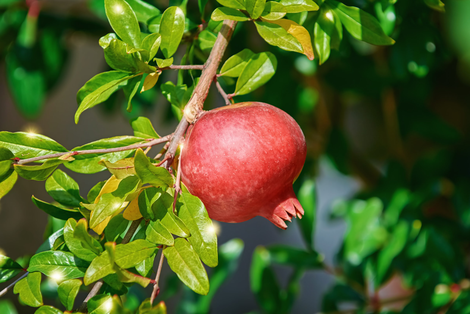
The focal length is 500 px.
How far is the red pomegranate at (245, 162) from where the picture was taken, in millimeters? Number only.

316

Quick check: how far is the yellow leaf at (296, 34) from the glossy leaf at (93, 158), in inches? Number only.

6.8

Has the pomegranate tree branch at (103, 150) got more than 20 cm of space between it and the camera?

Yes

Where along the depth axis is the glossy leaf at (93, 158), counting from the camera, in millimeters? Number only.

366

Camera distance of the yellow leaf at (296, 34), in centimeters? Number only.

36.4

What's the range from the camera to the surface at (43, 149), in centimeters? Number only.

34.8

